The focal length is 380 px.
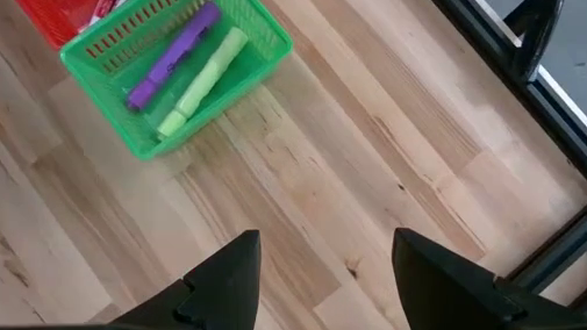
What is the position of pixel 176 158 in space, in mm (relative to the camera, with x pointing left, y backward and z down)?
(106, -342, -6)

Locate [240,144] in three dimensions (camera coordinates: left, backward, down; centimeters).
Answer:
(4.9, -34.6, -1.8)

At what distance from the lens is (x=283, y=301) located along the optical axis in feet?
1.064

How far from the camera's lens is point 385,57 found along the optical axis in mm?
363

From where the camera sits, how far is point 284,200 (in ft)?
1.111

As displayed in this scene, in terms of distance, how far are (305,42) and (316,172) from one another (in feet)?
0.413

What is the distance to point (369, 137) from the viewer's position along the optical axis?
35.0cm

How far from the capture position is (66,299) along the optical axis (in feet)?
1.045

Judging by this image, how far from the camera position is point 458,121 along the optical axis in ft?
1.166

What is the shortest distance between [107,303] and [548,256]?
15.12 inches

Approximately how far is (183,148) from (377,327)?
0.235 m

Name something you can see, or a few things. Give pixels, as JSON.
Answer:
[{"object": "green mesh basket", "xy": [178, 67]}]

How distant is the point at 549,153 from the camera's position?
35.3cm

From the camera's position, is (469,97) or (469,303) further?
(469,97)

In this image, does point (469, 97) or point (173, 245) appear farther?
point (469, 97)

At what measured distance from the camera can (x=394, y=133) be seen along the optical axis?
0.352 m

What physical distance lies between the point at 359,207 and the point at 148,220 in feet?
0.621

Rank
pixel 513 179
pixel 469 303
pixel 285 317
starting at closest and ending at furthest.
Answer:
pixel 469 303
pixel 285 317
pixel 513 179
